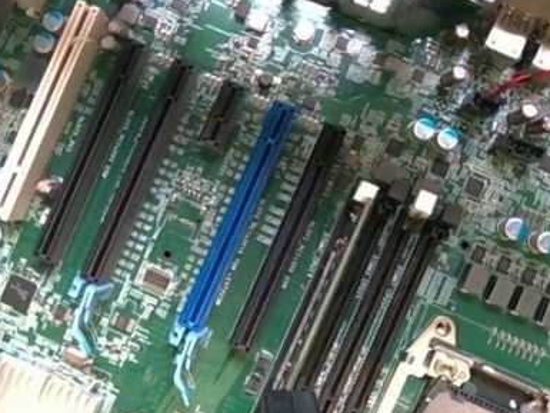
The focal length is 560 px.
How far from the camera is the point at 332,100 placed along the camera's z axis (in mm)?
218

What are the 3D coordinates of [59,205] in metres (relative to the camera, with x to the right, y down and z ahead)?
(-0.081, -0.001, 0.206)

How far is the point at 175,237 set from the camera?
21.7 cm

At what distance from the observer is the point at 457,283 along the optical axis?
218 millimetres

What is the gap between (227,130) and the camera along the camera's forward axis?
208 millimetres

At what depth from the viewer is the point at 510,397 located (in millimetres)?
218

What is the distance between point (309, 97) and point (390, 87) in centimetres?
3.2

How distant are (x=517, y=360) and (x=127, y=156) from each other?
0.553 ft

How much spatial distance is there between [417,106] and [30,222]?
15.7 centimetres

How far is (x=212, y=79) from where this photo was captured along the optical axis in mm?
218

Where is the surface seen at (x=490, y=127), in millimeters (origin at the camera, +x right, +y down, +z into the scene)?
(82, -30, 219)

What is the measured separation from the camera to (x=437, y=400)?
0.216 meters

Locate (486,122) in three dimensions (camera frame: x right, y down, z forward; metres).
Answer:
(0.081, -0.032, 0.219)

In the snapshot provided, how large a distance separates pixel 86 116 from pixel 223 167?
58 millimetres

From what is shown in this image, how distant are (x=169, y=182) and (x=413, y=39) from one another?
0.359ft

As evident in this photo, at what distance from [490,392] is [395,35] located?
14.1 cm

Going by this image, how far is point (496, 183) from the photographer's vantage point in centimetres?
21.9

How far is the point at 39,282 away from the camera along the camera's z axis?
0.216 metres
